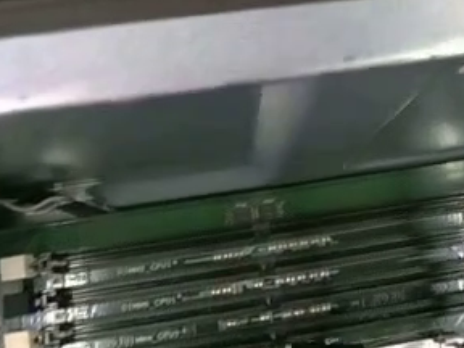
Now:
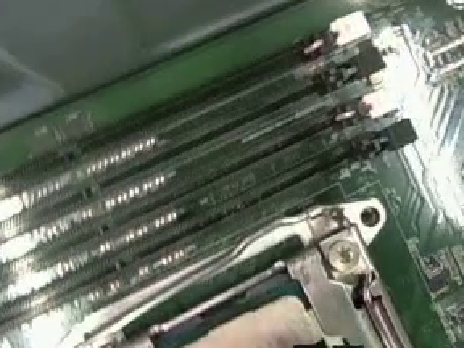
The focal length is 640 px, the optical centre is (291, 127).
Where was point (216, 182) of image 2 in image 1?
[371, 289]
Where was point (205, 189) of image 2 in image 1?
[359, 292]
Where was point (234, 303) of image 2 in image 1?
out of view
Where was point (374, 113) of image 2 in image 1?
out of view
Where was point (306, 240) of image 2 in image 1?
out of view
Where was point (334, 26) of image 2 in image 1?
out of view
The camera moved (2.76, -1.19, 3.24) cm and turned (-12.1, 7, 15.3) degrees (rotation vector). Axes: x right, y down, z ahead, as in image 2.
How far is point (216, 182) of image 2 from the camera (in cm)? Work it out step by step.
In image 1: (371, 289)
Lens distortion: small
With the camera's turn undone = (371, 289) rotated by (12.1, -7, -15.3) degrees = (313, 136)
Shift in x = 313 - 216 = 97 px
Pixels from centre = 313 - 291 = 22 px
Depth = (focal length * move right - pixels from centre * move ahead) / shift = (640 * 2.76 - 22 * 3.24) / 97 = (1766.4 - 71.28) / 97 = 1695.12 / 97 = 17.5 cm
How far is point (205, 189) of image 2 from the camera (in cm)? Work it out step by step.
In image 1: (359, 292)
Lens distortion: small
With the camera's turn undone = (359, 292) rotated by (12.1, -7, -15.3) degrees = (302, 141)
Shift in x = 302 - 205 = 97 px
Pixels from centre = 302 - 291 = 11 px
Depth = (focal length * move right - pixels from centre * move ahead) / shift = (640 * 2.76 - 11 * 3.24) / 97 = (1766.4 - 35.64) / 97 = 1730.76 / 97 = 17.8 cm
